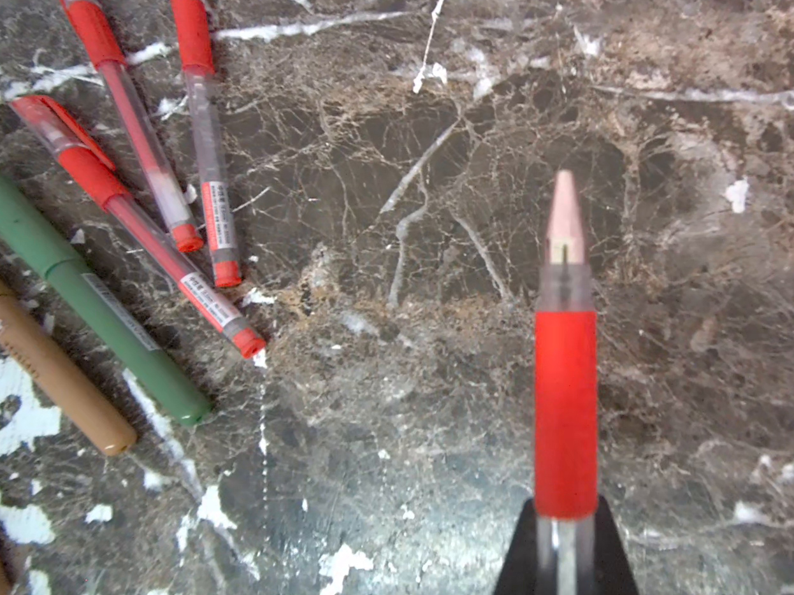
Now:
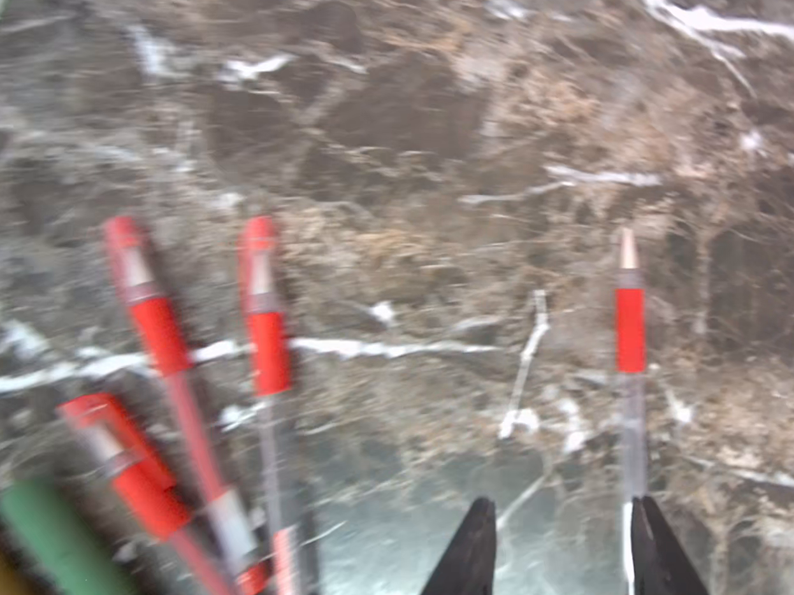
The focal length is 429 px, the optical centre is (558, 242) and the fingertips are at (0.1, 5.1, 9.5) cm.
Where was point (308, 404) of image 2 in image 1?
[233, 87]
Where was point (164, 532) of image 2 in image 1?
[106, 197]
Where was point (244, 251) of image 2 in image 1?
out of view
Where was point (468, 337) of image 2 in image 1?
[378, 6]
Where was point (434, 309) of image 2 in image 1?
out of view
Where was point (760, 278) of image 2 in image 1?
out of view
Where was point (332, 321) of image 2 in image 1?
[252, 11]
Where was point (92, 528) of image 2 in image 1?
[49, 218]
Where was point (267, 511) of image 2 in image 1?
[200, 185]
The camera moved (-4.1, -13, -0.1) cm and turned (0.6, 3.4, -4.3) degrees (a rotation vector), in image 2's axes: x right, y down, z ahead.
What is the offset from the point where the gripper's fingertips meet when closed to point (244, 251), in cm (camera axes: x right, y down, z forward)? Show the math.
Match in image 1: out of view, so can't triangulate
Depth by eye: about 18.0 cm
Right of the camera = (x - centre x) * depth / focal length = (244 - 558) * 18.0 / 429 = -13.2 cm
Down from the camera = (y - centre y) * depth / focal length = (251 - 242) * 18.0 / 429 = 0.4 cm
From the fingertips = (right, down, depth) - fingertips = (-13.2, 0.4, 18.0) - (0.1, 5.1, 9.5) = (-13.3, -4.7, 8.5) cm
Between the fingers? no
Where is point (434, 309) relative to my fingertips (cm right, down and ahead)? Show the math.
Match in image 1: out of view, so can't triangulate
Depth by eye: about 17.5 cm
Right of the camera = (x - centre x) * depth / focal length = (434 - 558) * 17.5 / 429 = -5.1 cm
Down from the camera = (y - centre y) * depth / focal length = (309 - 242) * 17.5 / 429 = 2.7 cm
From the fingertips = (right, down, depth) - fingertips = (-5.1, 2.7, 17.5) - (0.1, 5.1, 9.5) = (-5.2, -2.4, 8.0) cm
Between the fingers? no
